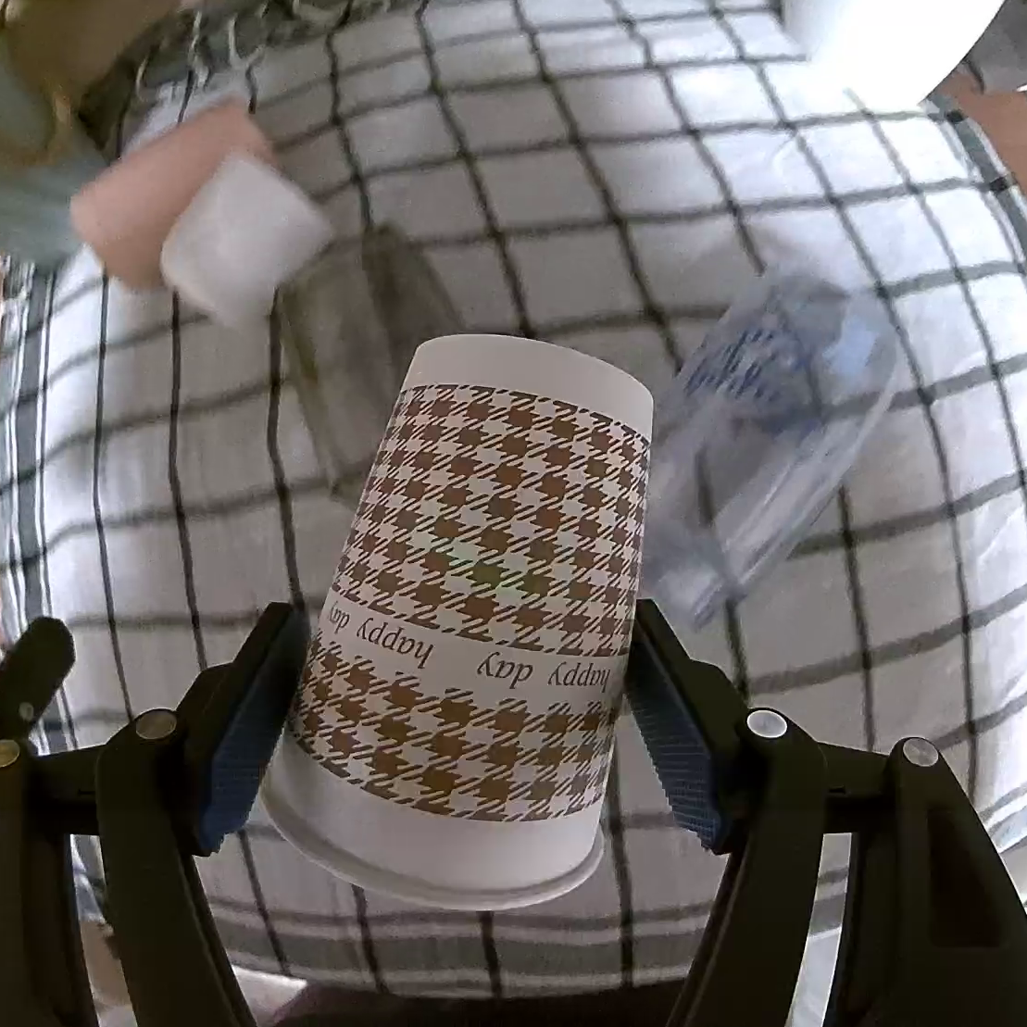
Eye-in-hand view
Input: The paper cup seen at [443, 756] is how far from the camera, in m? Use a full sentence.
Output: The depth of the paper cup seen at [443, 756] is 0.076m.
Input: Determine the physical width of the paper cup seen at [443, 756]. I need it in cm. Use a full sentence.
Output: The paper cup seen at [443, 756] has a width of 5.1cm.
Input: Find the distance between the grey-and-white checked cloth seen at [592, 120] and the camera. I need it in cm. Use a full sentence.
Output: The grey-and-white checked cloth seen at [592, 120] is at a depth of 25.2cm.
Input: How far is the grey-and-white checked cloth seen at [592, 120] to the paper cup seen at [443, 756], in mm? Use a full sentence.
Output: The distance from the grey-and-white checked cloth seen at [592, 120] to the paper cup seen at [443, 756] is 290mm.
